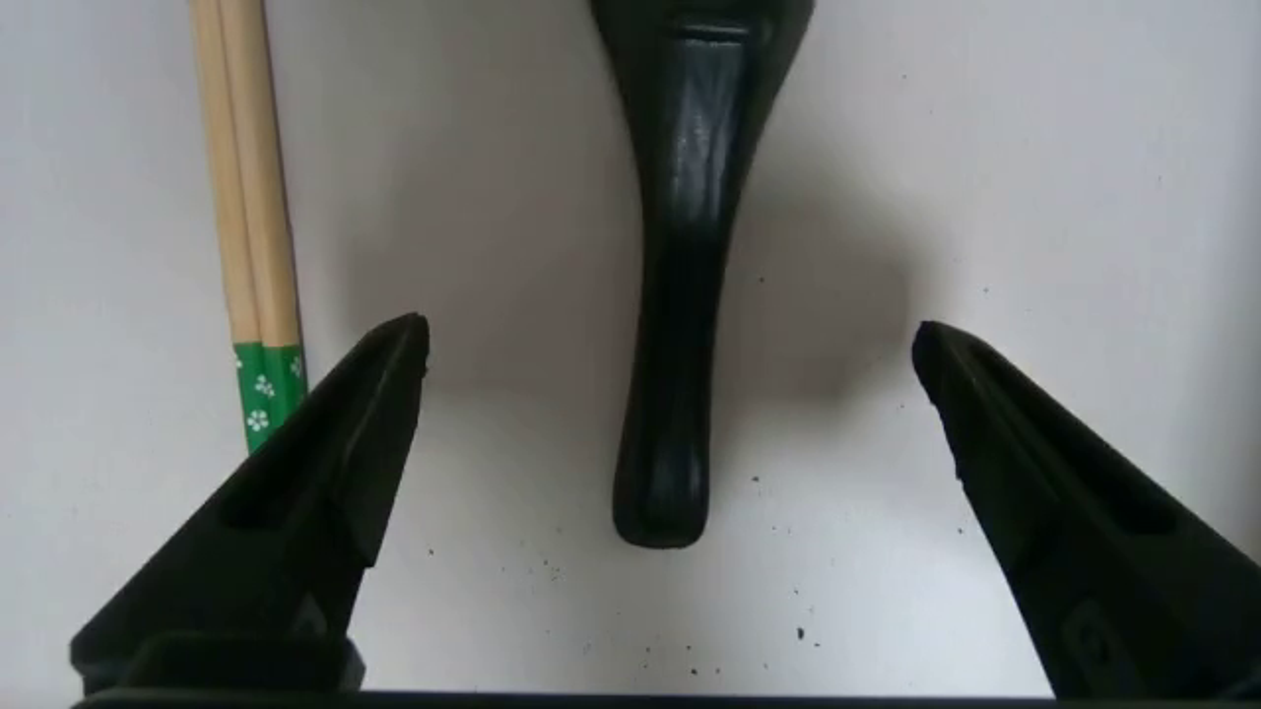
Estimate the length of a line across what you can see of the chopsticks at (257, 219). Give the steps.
Real size ≈ 1.5 cm
Opposite edges: (217, 225), (287, 216)
Size in the image = √((287 − 217)² + (225 − 216)²) = 71 px
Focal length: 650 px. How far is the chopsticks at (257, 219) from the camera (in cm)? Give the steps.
Distance from the camera = focal length × real size ÷ size in the image = 650 × 1.5 ÷ 71 = 13.7 cm
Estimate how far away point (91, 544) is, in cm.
15.2
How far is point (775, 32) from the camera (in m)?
0.121
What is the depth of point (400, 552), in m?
0.154
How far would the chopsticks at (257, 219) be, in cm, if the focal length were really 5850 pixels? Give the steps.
Distance from the camera = focal length × real size ÷ size in the image = 5850 × 1.5 ÷ 71 = 123.6 cm
